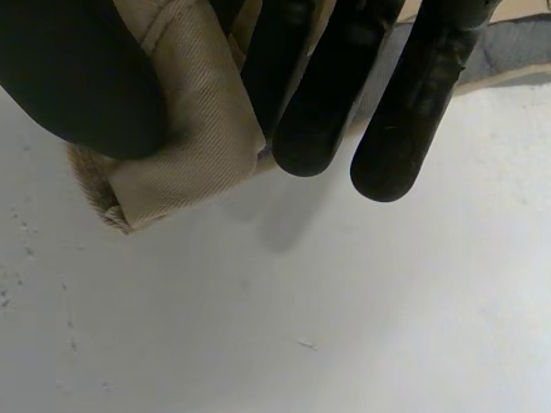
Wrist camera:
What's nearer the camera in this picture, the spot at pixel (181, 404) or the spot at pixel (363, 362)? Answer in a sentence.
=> Between the spot at pixel (363, 362) and the spot at pixel (181, 404), the nearer to the camera turns out to be the spot at pixel (181, 404).
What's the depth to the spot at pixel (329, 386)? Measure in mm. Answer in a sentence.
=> Along the camera's viewing axis, the spot at pixel (329, 386) is 148 millimetres out.
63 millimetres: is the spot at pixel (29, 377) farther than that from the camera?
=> Yes
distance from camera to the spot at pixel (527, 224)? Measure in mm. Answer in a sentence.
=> The photo places the spot at pixel (527, 224) at a depth of 204 millimetres.
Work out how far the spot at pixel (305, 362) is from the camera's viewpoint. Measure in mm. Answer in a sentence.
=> The spot at pixel (305, 362) has a depth from the camera of 145 millimetres.
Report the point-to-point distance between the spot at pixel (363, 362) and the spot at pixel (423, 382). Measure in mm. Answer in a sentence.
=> The spot at pixel (363, 362) and the spot at pixel (423, 382) are 24 millimetres apart.
